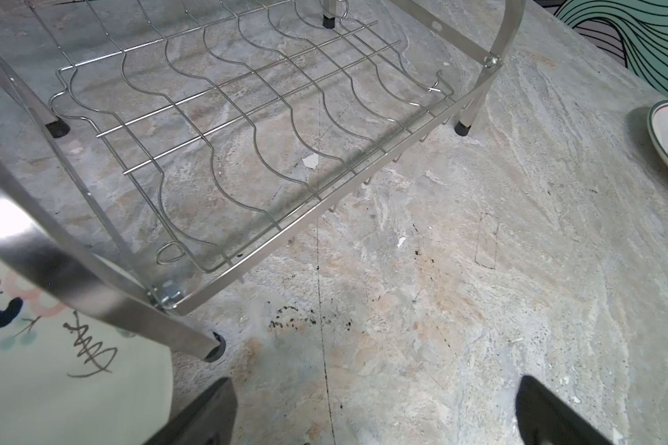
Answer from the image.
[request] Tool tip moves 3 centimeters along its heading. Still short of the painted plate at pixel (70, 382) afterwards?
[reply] Yes
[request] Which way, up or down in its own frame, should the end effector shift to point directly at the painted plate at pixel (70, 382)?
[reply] Down
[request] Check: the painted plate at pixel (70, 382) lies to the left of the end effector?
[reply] Yes
